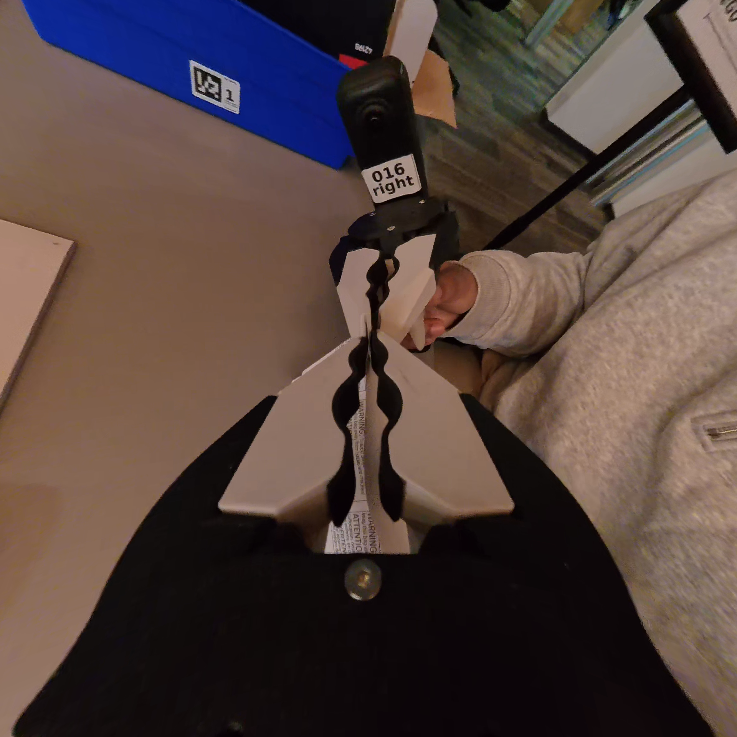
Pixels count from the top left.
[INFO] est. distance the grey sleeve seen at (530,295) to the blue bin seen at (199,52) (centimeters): 36
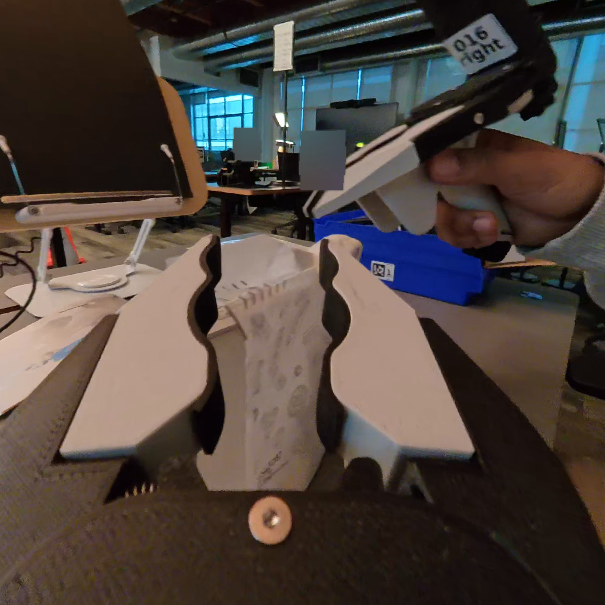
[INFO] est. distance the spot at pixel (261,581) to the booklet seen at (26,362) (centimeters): 38
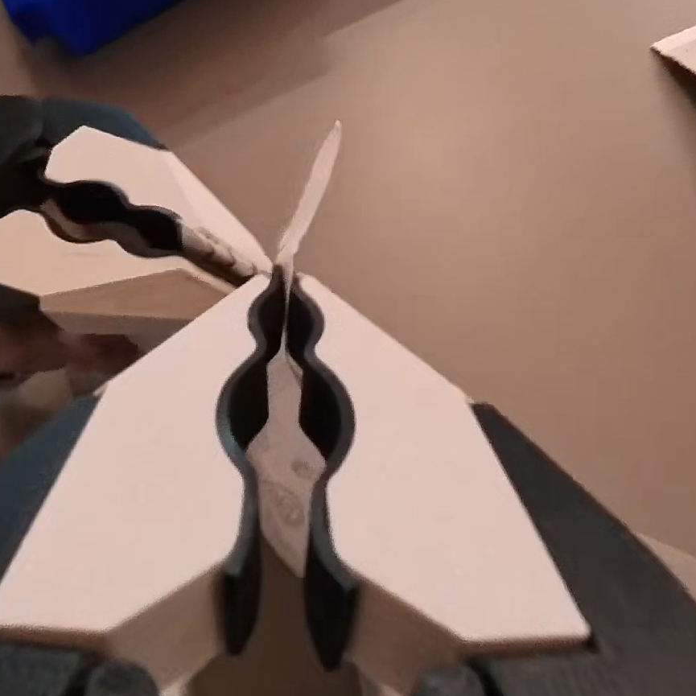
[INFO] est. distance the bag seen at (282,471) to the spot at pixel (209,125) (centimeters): 21
